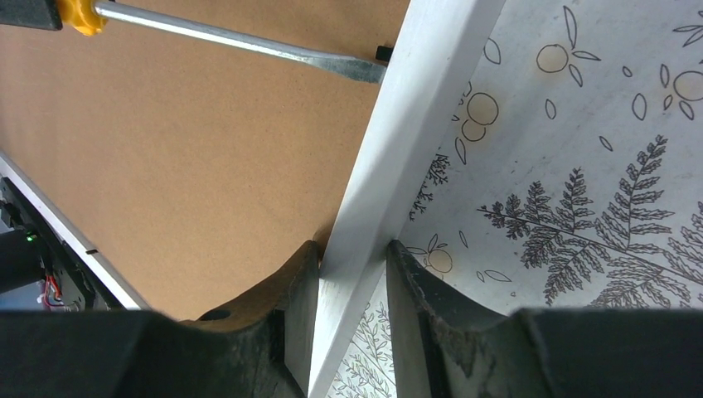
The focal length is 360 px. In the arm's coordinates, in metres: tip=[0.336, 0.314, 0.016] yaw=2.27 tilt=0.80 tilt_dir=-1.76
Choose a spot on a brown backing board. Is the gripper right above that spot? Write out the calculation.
Brown backing board: at (184, 138)
Where the gripper would land: (352, 247)
Gap right in the image ≈ -0.115 m
Gap up in the image ≈ 0.039 m
Image right, in the arm's axes = (cos(yaw), sin(yaw)) = (cos(2.27), sin(2.27)) = (-0.644, 0.765)
Image up, in the arm's axes = (-sin(yaw), cos(yaw)) = (-0.765, -0.644)
Move = gap right · image right + gap up · image up = -0.115 · (-0.644, 0.765) + 0.039 · (-0.765, -0.644) = (0.044, -0.113) m
Target = tip + move = (0.336, 0.314) + (0.044, -0.113) = (0.380, 0.201) m
Distance to move = √(0.044² + (-0.113)²) = 0.121 m
Lined up (within 0.02 m)? 0.121 ≥ 0.02, so no
